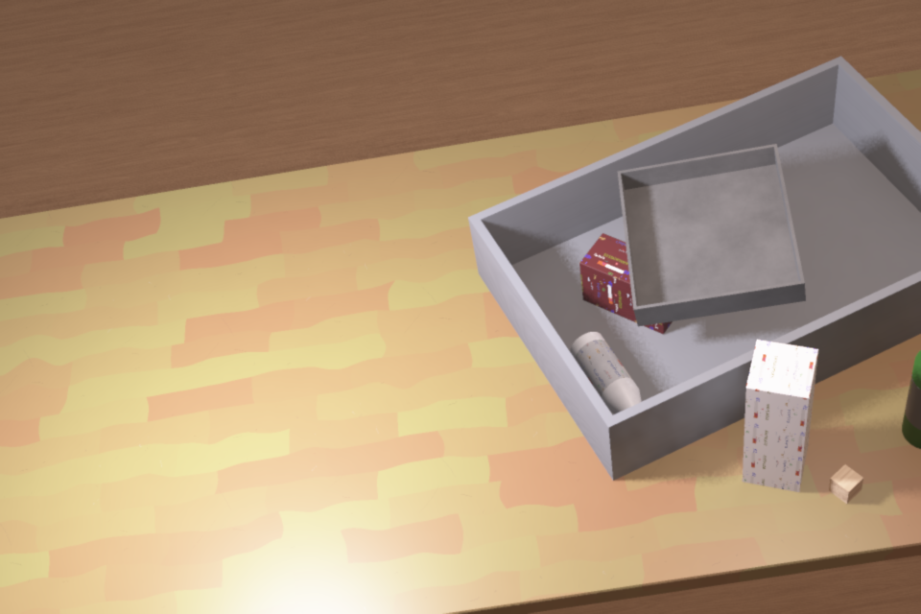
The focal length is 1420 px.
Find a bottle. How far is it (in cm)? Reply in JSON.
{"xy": [605, 372], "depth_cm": 183.5}
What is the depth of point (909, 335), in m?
1.859
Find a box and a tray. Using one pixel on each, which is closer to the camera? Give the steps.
Box: pixel (778, 414), depth ≈ 163.2 cm
Tray: pixel (710, 236), depth ≈ 188.8 cm
Comparison: 163.2 < 188.8
Closer: box
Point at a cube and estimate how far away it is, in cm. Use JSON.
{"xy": [845, 484], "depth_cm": 171.2}
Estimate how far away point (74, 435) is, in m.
1.947
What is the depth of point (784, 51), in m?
3.386
